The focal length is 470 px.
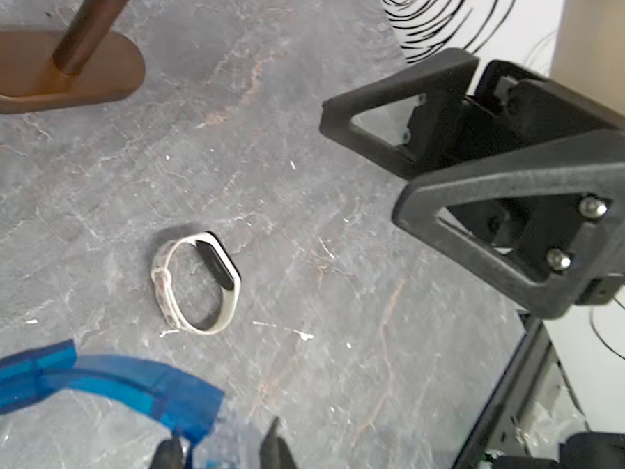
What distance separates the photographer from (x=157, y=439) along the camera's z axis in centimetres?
28.8

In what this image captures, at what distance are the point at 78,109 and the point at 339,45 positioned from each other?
1.217 ft

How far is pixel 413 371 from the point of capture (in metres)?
0.516

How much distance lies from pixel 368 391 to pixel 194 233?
220 millimetres

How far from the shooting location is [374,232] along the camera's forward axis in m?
0.531

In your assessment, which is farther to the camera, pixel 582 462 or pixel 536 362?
pixel 536 362

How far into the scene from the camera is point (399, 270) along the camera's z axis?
546 mm

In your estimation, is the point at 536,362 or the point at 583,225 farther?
the point at 536,362

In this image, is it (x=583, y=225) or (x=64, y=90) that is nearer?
(x=583, y=225)

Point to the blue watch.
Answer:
[120,375]

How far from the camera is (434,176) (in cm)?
17.7

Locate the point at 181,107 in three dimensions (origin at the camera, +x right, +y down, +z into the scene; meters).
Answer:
(-0.109, -0.098, 0.366)

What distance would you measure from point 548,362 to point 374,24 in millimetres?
517

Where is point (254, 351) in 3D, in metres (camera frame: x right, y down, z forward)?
(-0.048, 0.083, 0.364)

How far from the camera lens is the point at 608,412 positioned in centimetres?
79.4

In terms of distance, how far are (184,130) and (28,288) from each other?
169mm

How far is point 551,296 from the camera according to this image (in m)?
0.200

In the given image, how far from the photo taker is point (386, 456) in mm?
452
